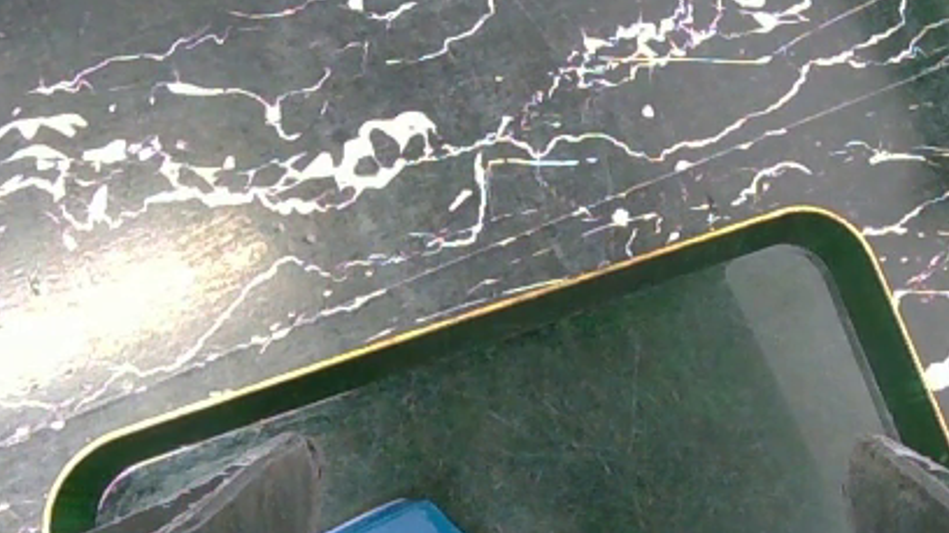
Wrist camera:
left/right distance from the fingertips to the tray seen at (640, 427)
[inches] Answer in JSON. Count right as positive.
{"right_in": 0.8}
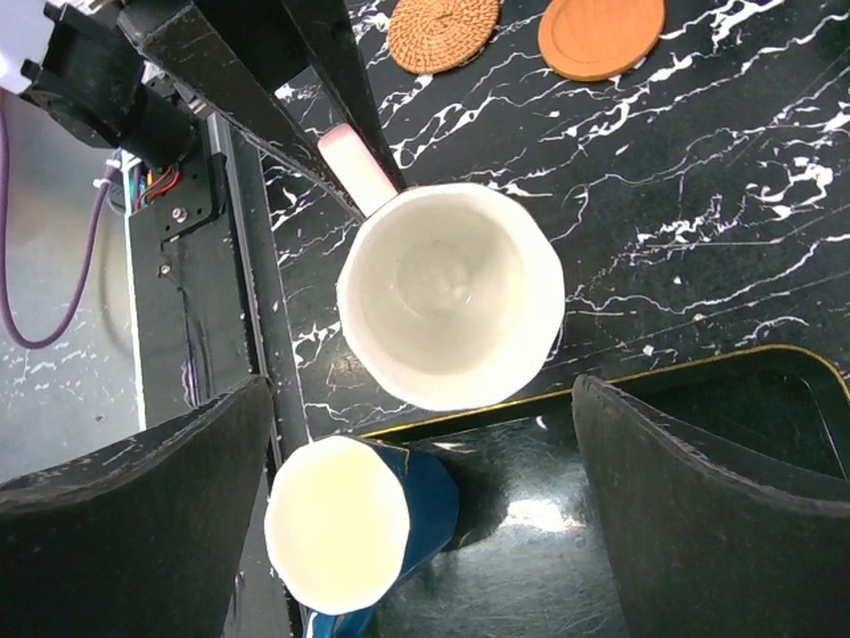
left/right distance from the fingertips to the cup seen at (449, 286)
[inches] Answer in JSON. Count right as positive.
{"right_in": 0.4}
